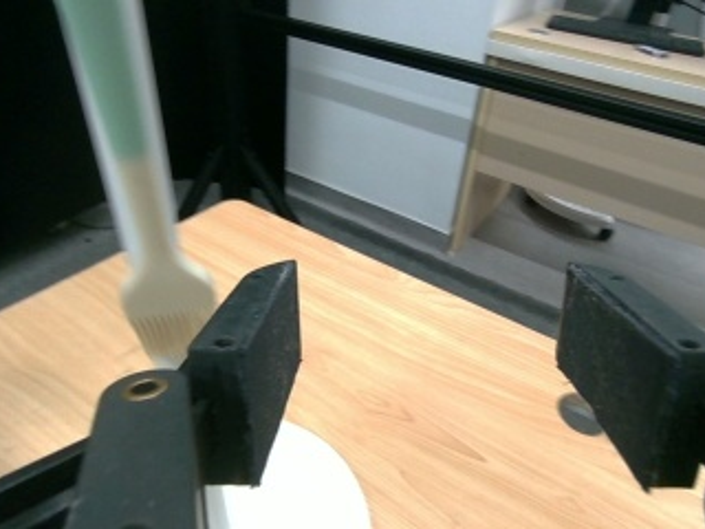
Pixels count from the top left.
Find the distance between point (305,65) and the camera. Report lengths in cm. Return JSON.

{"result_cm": 164.8}

Find the distance between point (335,67) and the camera. Report lengths in cm. Return JSON.

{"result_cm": 158.5}

Find the distance between point (241,463) and the camera. Report lengths in cm. Return JSON.

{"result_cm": 7.6}

Find the distance between point (111,263) and the camera. Report lengths in cm. Return JSON.

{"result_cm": 59.7}

Find the distance between point (157,283) and the camera. Report lengths in cm. Return JSON.

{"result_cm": 18.4}

Find the distance between point (606,384) and the camera. Report lengths in cm. Return JSON.

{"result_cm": 8.4}

Tell me how far into the scene point (212,263) sits, measured from the camera. Report lengths in cm. Return JSON.

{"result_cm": 60.8}

